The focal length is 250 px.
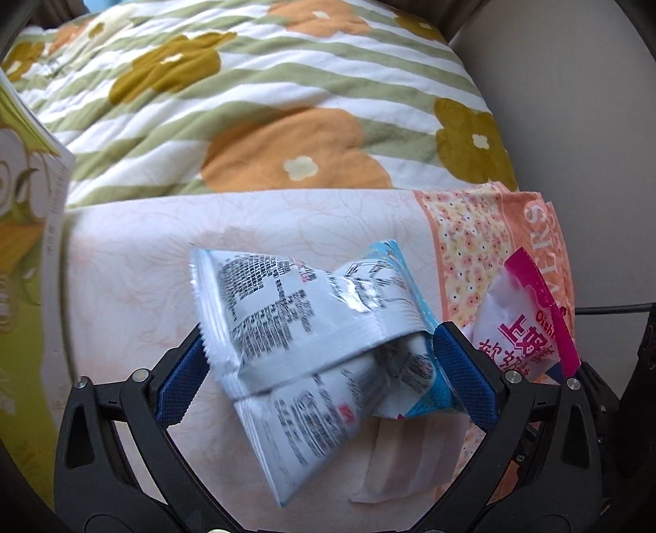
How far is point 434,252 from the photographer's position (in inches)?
6.76

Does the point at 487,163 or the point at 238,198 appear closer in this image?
the point at 238,198

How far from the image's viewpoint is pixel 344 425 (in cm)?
7.2

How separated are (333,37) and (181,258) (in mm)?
624

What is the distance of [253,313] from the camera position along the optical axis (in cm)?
7.5

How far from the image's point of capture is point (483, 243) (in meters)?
0.188

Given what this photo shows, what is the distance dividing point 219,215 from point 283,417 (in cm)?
11.9

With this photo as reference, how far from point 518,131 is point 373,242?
808 millimetres

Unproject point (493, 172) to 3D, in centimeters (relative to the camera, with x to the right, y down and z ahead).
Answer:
(36.4, -17.5, 45.1)

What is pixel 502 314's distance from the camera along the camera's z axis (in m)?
0.122

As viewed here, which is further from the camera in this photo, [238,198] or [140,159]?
[140,159]

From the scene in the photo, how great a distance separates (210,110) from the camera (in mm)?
313

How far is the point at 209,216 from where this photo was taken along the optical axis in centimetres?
14.1

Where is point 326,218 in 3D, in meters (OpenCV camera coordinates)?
(-0.001, -0.021, 0.159)

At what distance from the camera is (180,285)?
0.407 feet

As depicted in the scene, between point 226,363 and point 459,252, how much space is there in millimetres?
176

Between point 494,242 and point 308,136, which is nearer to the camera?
point 494,242

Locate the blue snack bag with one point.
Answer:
[312,324]
